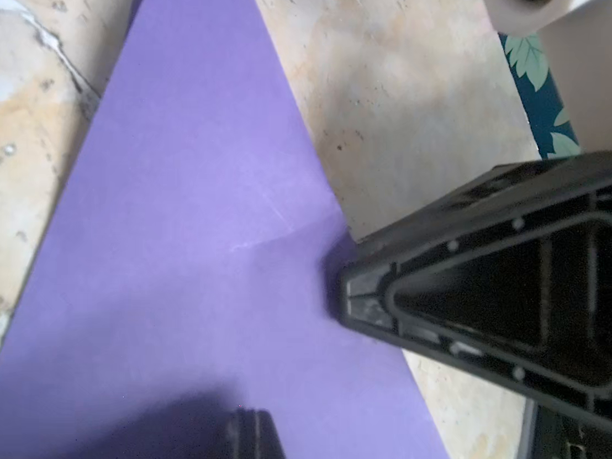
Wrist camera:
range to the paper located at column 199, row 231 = 10 cm
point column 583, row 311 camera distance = 10 cm
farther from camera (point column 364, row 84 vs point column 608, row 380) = point column 364, row 84
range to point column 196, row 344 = 9 cm
